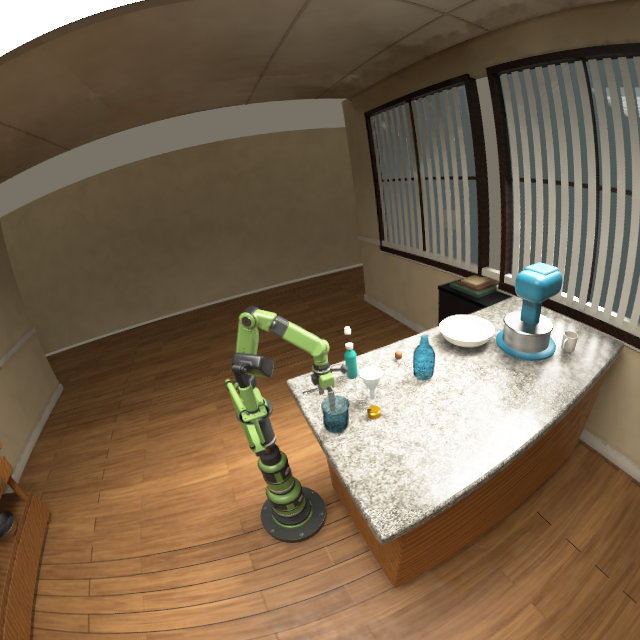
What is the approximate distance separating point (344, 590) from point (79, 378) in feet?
14.876

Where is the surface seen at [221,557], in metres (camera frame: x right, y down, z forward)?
(-0.597, 1.440, 1.450)

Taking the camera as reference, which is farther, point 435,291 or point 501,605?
point 435,291

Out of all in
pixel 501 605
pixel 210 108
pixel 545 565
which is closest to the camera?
pixel 501 605

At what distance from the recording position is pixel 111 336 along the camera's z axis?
5052mm

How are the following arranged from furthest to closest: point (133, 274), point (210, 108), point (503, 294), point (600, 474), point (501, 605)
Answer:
point (133, 274) > point (210, 108) > point (503, 294) > point (600, 474) > point (501, 605)

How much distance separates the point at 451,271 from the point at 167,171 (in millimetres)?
4941

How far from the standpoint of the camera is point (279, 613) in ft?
3.656

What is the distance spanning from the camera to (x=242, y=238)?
5.678 m

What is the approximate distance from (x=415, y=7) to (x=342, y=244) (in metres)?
5.308

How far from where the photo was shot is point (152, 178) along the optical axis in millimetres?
4649

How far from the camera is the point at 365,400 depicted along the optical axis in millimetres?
1325

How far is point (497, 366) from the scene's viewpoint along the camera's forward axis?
4.466 feet

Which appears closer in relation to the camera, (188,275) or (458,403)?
(458,403)

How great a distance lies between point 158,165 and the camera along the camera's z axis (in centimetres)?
460.6

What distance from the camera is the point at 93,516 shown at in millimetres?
1644

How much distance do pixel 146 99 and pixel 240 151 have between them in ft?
10.615

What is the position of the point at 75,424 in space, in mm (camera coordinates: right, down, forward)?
(-2832, 1211, 2708)

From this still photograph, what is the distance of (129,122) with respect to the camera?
2.443 meters

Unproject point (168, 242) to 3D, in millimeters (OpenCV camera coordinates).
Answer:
(-2784, -1424, 5173)

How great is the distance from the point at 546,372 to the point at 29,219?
7391 mm

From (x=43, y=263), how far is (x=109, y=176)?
83.51 inches
